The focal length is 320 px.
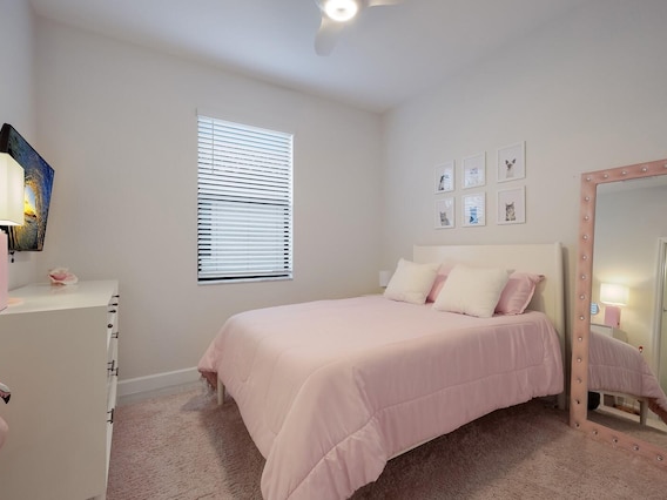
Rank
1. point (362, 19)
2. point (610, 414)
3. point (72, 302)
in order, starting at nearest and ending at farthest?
point (72, 302)
point (610, 414)
point (362, 19)

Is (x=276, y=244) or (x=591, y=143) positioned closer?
(x=591, y=143)

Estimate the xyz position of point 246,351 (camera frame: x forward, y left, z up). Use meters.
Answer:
(1.87, 0.49, -0.58)

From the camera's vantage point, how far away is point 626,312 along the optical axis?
75.3 inches

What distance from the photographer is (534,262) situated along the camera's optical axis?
7.83ft

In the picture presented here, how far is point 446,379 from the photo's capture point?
1.62 metres

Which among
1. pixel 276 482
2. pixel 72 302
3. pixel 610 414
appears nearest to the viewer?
pixel 276 482

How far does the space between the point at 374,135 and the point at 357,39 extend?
4.86ft

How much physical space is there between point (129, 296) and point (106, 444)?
153 centimetres

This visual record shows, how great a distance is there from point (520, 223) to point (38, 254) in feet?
11.9

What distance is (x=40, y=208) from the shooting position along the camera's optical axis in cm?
208

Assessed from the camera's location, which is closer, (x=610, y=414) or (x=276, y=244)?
(x=610, y=414)

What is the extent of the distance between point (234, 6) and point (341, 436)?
8.70 feet

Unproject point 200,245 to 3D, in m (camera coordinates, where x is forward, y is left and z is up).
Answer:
(3.00, 1.20, 0.04)

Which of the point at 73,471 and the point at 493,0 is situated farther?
the point at 493,0

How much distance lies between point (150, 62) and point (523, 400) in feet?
12.2

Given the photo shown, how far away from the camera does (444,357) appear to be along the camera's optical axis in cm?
163

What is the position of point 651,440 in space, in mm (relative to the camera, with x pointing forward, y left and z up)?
(1715, -1762, -1057)

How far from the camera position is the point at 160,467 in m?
1.75

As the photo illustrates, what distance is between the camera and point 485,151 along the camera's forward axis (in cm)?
281

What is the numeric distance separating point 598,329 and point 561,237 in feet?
2.20

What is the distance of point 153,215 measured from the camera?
2771 millimetres

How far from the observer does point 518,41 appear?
8.40 ft
